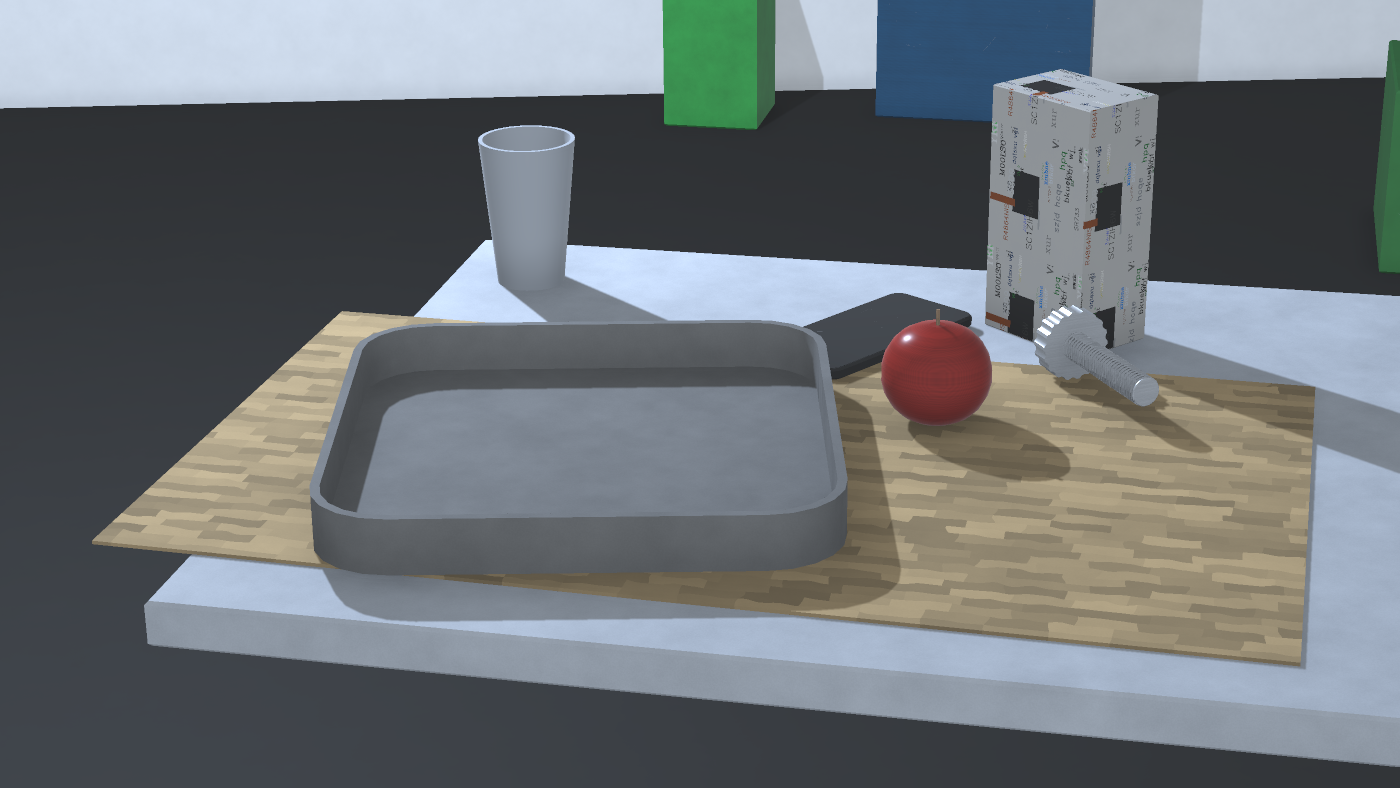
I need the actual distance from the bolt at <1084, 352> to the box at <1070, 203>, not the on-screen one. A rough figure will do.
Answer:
Around 0.1 m, point to point.
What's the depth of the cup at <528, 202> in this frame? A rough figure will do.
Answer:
Depth: 1.9 m.
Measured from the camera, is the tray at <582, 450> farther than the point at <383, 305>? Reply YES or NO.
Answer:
NO
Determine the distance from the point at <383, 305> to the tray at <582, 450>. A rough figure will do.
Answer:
2.4 m
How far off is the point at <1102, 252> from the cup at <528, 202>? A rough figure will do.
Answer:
Close to 0.4 m.
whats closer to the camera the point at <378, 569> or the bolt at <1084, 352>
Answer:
Going with the point at <378, 569>.
